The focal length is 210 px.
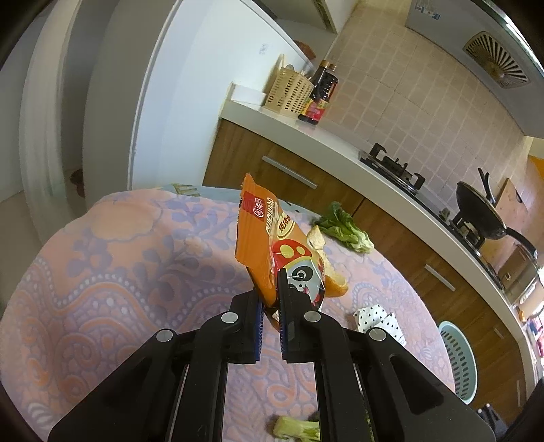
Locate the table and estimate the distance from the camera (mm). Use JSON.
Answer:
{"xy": [102, 272], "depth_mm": 137}

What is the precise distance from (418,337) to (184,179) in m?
0.594

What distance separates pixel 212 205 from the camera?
268 mm

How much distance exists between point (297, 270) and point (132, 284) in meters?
0.139

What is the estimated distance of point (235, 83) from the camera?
16.41 inches

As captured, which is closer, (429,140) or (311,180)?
(311,180)

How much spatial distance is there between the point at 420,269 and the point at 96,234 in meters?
0.621

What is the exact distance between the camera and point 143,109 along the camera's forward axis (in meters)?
0.256

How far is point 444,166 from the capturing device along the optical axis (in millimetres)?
719

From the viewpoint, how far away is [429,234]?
0.372 meters

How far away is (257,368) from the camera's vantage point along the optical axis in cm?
14.0

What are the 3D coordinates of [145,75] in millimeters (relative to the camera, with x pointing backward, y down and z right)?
(-218, -234, -198)

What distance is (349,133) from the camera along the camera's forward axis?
0.868 metres

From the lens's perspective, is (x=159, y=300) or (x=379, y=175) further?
(x=379, y=175)

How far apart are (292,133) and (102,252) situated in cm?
40.5

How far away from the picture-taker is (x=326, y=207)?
46.7 centimetres

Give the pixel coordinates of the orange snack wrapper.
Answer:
(268, 245)

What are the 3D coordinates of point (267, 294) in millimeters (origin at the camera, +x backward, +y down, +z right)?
(-96, 33, -2)

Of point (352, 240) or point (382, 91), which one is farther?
point (382, 91)
